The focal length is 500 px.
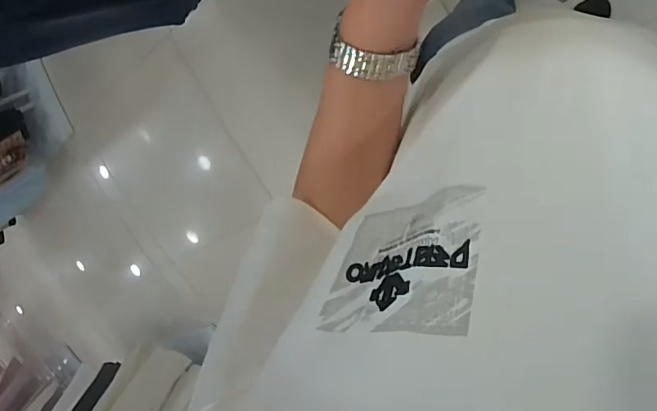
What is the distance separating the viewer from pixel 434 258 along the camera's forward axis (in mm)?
239

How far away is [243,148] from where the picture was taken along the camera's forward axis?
1784 mm

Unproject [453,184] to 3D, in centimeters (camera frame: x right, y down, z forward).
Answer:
(6.7, -1.1, 26.3)

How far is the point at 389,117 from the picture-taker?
0.387 m

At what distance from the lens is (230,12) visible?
155.8 centimetres

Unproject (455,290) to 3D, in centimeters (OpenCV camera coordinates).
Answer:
(5.6, 4.0, 22.4)

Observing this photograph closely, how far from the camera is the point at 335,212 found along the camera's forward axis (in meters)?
0.402

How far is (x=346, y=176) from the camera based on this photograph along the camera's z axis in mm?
391

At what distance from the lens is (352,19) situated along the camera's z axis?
32.6 centimetres

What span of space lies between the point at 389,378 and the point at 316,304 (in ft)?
0.237

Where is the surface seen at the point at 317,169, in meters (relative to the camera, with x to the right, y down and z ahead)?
(-0.009, -0.028, 0.401)

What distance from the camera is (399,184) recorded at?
315mm

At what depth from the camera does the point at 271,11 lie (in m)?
1.500
